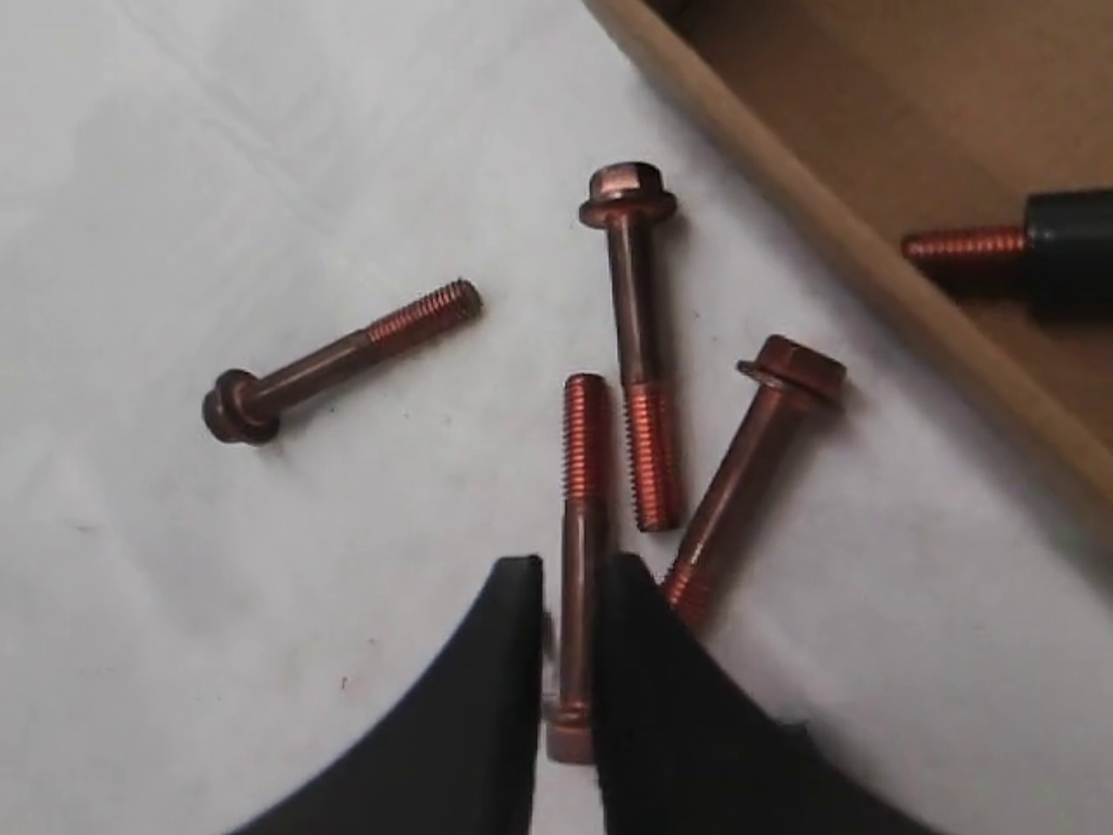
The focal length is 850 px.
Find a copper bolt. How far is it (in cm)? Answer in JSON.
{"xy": [240, 409], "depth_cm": 19.4}
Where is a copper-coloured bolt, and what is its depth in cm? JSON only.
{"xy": [628, 204], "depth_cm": 15.7}
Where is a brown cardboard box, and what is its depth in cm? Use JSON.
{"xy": [887, 120], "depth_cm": 15.1}
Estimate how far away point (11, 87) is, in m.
0.260
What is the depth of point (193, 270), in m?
0.220
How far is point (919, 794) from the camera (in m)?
0.139
